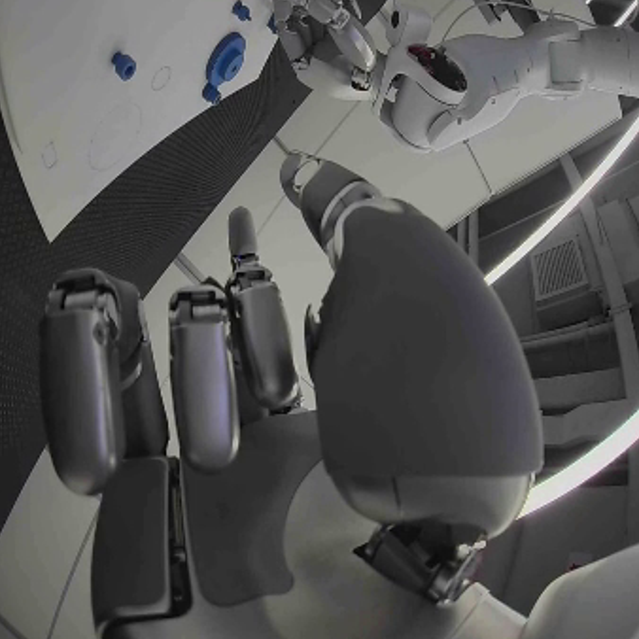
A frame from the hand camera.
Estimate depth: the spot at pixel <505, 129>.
1068 mm
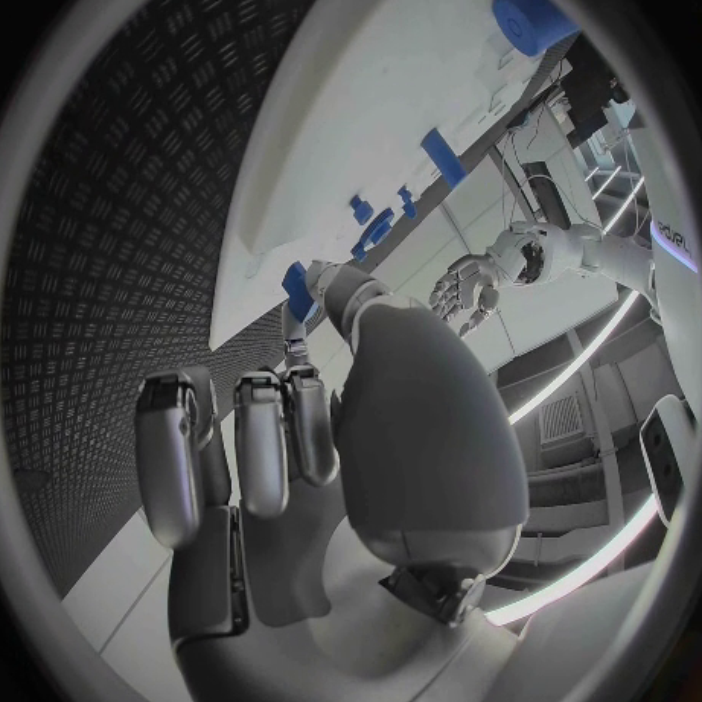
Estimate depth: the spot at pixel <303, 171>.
73 mm
